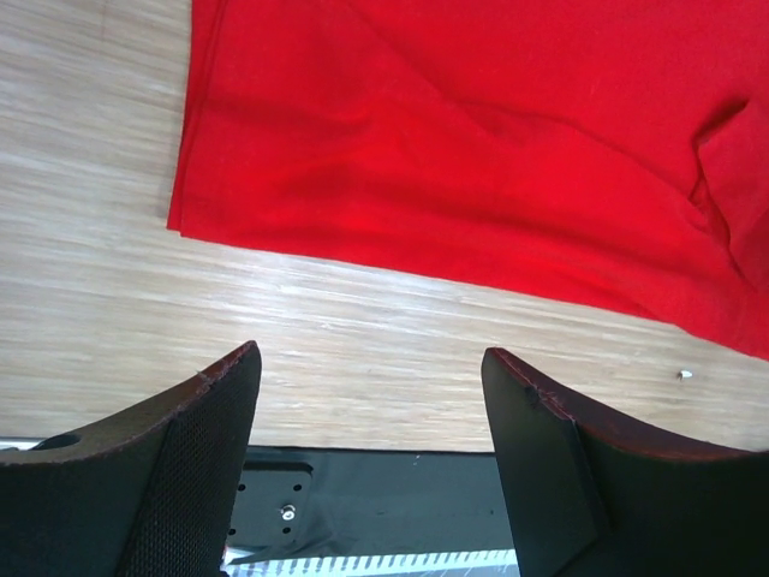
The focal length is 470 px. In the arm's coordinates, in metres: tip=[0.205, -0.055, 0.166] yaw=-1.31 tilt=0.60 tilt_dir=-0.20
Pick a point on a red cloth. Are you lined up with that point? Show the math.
Red cloth: pixel (565, 150)
Where the gripper would land if lowered straight down: (303, 239)
Error right in the image ≈ 0.177 m
Error up in the image ≈ 0.050 m
Image right, in the arm's axes = (cos(yaw), sin(yaw)) = (cos(-1.31), sin(-1.31)) = (0.258, -0.966)
Image up, in the arm's axes = (-sin(yaw), cos(yaw)) = (0.966, 0.258)
Move = error right × image right + error up × image up = 0.177 × (0.258, -0.966) + 0.050 × (0.966, 0.258) = (0.094, -0.158) m
New position = tip + move = (0.205, -0.055) + (0.094, -0.158) = (0.299, -0.213) m
Distance to move = √(0.094² + (-0.158)²) = 0.184 m
Lined up (within 0.02 m)? 0.184 ≥ 0.02, so no
